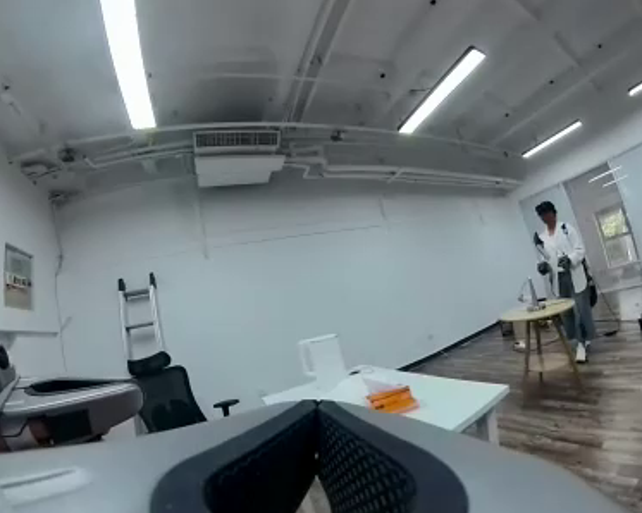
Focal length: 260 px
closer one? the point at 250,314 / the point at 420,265 The point at 250,314.
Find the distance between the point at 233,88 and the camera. 7.4 ft.
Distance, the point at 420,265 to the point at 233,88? 10.5 ft.
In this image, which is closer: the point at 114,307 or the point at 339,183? The point at 114,307.
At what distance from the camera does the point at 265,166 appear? 8.9 ft.
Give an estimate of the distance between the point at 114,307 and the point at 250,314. 4.8 ft.
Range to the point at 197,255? 8.9 ft.
